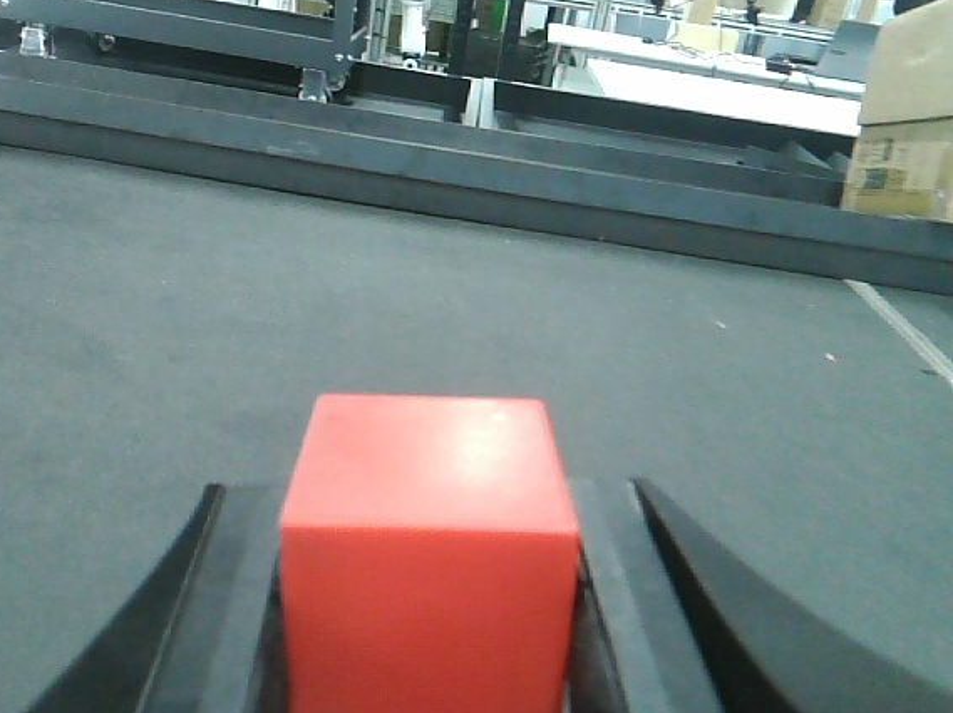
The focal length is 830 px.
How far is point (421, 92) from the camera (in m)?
1.860
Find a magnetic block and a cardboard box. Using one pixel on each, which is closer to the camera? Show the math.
Magnetic block: at (431, 558), depth ≈ 9.2 cm
Cardboard box: at (906, 131), depth ≈ 99.3 cm
Compare the depths: 9.2 < 99.3
Answer: magnetic block
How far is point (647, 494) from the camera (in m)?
0.106
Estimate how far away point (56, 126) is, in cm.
93.3
